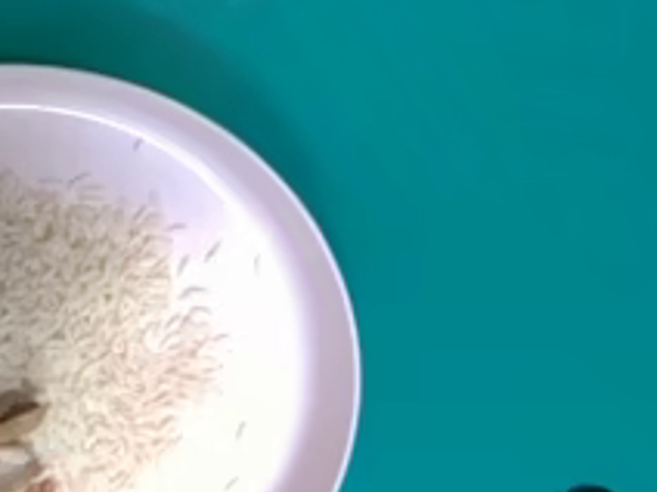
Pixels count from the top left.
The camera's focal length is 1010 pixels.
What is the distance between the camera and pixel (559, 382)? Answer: 32.6 centimetres.
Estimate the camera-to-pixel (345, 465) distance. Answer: 28.6 centimetres.
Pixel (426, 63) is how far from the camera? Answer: 27.8 centimetres.
